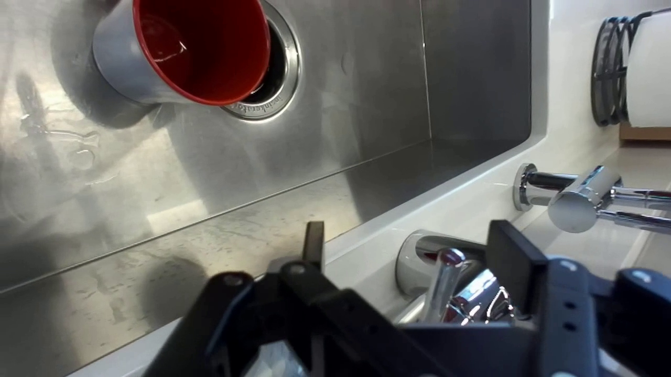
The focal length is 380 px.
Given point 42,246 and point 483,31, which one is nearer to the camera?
point 42,246

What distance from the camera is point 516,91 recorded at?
18.65 inches

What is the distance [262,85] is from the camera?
1.256 ft

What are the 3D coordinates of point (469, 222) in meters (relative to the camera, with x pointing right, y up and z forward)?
(0.119, -0.028, 0.347)

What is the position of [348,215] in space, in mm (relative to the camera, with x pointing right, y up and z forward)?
(9, -20, 313)

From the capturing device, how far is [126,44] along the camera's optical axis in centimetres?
22.4

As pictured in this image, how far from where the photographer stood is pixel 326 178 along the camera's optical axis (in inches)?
17.20

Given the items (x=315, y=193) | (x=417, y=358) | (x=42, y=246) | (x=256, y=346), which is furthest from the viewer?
(x=315, y=193)

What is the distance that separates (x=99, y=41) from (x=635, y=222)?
1.399 feet

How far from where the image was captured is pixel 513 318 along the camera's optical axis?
218 millimetres

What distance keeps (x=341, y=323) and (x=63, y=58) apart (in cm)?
29.0

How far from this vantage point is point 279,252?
0.855 ft

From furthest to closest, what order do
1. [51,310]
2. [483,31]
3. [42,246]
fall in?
[483,31] → [42,246] → [51,310]

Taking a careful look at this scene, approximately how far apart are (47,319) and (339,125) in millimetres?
326

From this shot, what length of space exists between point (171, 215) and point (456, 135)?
0.40 m

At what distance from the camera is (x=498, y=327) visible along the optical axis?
0.316 ft

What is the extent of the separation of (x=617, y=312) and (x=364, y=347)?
0.08 metres

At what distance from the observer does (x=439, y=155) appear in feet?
1.61

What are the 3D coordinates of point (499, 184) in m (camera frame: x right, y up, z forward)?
(0.159, 0.006, 0.379)

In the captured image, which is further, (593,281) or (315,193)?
(315,193)

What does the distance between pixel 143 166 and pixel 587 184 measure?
1.274 feet

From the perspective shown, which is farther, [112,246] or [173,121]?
[173,121]

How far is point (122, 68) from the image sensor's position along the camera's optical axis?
250mm
